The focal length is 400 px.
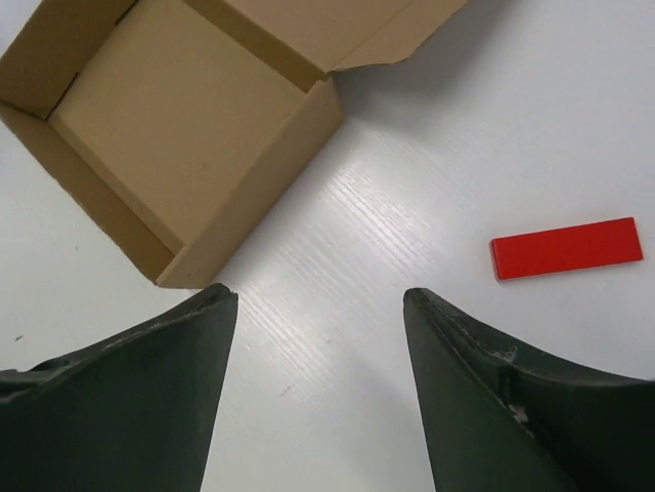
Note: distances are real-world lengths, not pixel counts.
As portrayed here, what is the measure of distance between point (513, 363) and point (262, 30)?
28.7 centimetres

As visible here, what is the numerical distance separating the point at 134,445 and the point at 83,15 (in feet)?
1.399

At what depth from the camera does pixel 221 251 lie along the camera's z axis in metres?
0.312

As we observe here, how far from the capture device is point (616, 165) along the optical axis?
10.66 inches

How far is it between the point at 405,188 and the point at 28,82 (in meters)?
0.358

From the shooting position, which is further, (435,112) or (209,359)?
(435,112)

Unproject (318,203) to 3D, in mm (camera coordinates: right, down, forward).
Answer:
(-5, -31, 319)

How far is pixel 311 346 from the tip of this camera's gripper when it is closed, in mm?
168

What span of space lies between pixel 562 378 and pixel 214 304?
0.094 meters

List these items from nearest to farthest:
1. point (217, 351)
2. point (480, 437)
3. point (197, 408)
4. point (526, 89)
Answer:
point (480, 437) < point (197, 408) < point (217, 351) < point (526, 89)

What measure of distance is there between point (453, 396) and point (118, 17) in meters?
0.455

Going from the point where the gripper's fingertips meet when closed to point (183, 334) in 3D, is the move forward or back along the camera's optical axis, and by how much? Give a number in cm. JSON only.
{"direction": "back", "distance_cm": 5.3}

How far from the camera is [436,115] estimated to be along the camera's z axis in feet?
1.000

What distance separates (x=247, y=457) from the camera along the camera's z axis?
0.308 meters

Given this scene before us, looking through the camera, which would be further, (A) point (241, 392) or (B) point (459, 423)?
(A) point (241, 392)

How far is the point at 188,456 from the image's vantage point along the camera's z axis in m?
0.101

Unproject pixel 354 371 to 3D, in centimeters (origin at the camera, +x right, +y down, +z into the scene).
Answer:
(2.2, 9.5, 29.6)

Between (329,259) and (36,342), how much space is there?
29.0 cm

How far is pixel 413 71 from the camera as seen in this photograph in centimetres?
31.3

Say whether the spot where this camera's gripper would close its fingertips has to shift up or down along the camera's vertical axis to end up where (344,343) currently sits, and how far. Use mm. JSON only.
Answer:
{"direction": "down", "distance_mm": 57}

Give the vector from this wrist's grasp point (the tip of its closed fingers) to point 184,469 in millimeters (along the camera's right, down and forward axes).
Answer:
(-32, 38, -51)

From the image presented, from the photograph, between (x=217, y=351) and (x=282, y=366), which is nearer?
(x=217, y=351)

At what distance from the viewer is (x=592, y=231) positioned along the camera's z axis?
0.262 meters

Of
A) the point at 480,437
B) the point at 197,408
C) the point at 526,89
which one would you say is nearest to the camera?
the point at 480,437

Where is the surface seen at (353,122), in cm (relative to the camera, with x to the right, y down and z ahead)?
(2.3, -9.6, 32.0)

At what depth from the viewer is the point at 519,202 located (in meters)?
0.283

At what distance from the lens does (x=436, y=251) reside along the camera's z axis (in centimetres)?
29.3
